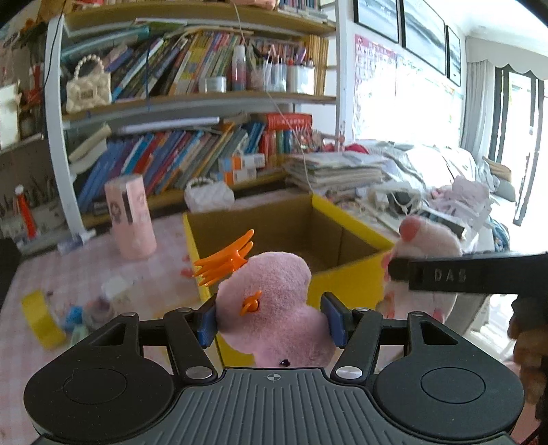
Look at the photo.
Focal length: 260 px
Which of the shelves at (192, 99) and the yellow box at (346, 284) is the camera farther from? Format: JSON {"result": "shelves"}
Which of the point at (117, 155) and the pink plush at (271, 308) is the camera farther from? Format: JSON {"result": "point at (117, 155)"}
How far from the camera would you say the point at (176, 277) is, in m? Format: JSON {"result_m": 0.437}
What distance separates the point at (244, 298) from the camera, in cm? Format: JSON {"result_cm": 11.6}
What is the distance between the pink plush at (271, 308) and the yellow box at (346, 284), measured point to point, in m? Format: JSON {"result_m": 0.191}
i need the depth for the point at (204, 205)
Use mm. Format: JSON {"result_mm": 657}
